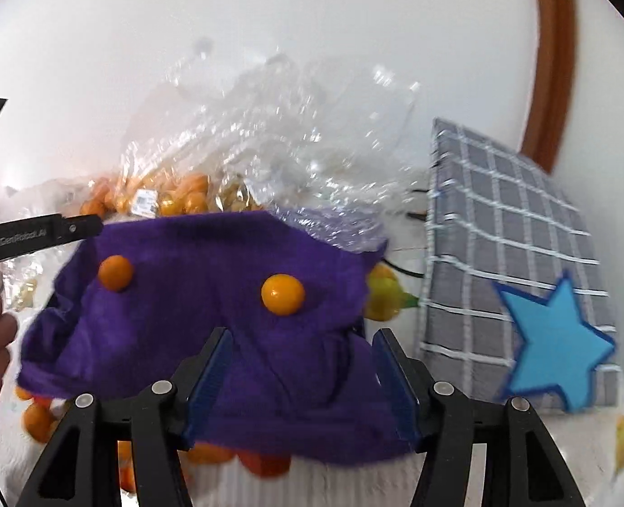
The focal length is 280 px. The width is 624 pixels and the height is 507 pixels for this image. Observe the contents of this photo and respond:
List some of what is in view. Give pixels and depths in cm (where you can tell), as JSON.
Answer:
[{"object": "larger orange", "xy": [115, 273], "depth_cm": 23.8}, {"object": "towel", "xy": [213, 321]}, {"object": "smaller orange", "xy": [282, 294], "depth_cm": 21.5}, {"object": "blue star", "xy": [558, 342]}]

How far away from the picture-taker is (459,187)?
25.3 centimetres

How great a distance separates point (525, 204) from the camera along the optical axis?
24.9 cm

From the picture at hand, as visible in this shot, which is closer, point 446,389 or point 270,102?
point 446,389

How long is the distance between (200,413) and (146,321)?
202 millimetres

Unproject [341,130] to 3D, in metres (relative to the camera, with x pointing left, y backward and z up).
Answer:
(-0.029, -0.254, 0.121)

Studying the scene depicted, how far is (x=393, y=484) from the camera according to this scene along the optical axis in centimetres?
13.2

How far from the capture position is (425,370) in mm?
83

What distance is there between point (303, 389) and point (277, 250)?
5.54 inches

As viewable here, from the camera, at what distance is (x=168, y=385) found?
69 millimetres

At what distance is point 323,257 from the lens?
0.831ft

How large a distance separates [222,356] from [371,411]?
9.7 centimetres

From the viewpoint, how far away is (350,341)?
190 millimetres

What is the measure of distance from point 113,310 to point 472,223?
1.229ft

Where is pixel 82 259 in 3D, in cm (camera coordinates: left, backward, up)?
(27.9, -25.5, -0.5)

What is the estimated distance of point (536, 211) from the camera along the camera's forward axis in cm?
24.4

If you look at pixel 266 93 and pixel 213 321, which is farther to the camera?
pixel 266 93

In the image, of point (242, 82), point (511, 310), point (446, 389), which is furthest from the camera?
point (242, 82)
